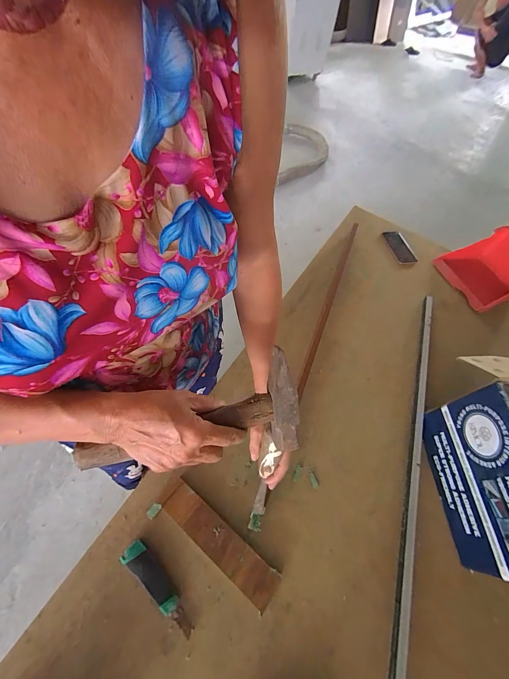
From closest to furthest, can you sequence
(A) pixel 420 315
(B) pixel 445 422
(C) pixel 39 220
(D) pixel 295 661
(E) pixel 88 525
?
1. (C) pixel 39 220
2. (D) pixel 295 661
3. (B) pixel 445 422
4. (A) pixel 420 315
5. (E) pixel 88 525

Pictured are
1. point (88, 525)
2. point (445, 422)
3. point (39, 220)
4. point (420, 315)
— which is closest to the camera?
point (39, 220)

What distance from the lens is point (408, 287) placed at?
2.963 feet

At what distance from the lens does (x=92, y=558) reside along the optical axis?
0.489m

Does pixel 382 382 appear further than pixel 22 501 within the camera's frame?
No

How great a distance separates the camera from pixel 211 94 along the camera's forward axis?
190mm

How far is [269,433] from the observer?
0.399 meters

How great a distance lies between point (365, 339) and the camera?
2.604ft

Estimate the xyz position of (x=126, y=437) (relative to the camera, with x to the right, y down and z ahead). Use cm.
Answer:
(-12.7, 9.7, 27.6)

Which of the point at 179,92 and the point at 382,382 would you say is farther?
the point at 382,382

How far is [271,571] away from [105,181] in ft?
2.045

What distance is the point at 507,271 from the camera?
0.915 meters

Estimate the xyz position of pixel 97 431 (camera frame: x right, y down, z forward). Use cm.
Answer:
(-15.2, 8.8, 26.9)

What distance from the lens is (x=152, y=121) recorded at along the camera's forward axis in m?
0.169

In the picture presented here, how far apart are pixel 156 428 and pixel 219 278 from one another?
0.159 metres

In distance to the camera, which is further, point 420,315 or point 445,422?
point 420,315

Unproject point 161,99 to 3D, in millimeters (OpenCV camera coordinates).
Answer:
(-55, -143, 166)

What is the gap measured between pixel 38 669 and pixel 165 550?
217mm

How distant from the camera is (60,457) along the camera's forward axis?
104.2cm

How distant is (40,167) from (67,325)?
97mm

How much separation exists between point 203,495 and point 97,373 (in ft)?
1.284

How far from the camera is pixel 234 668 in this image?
441 millimetres

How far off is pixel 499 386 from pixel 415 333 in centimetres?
34.0
